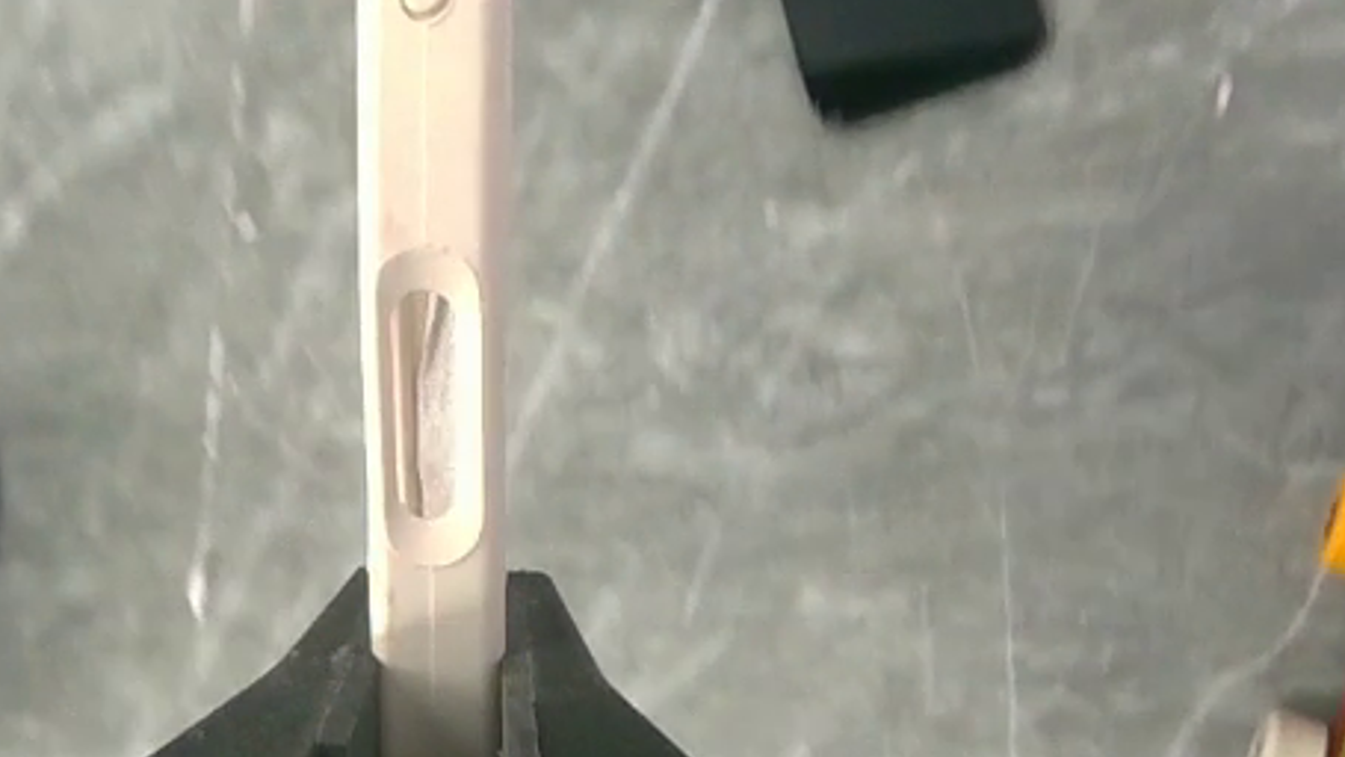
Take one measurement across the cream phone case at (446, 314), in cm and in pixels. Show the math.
True size: about 1.2 cm
Edges: (362, 313), (501, 315)
Size in pixels = sqrt((501 - 362)^2 + (315 - 313)^2) = 139 px
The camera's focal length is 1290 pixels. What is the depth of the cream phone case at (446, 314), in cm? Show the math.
Distance = focal length * true size / size in pixels = 1290 * 1.2 / 139 = 11.1 cm
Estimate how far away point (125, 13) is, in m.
0.53
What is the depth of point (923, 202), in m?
0.39
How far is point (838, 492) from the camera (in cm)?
39.2
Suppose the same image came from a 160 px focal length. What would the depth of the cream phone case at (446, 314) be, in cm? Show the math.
Distance = focal length * true size / size in pixels = 160 * 1.2 / 139 = 1.4 cm
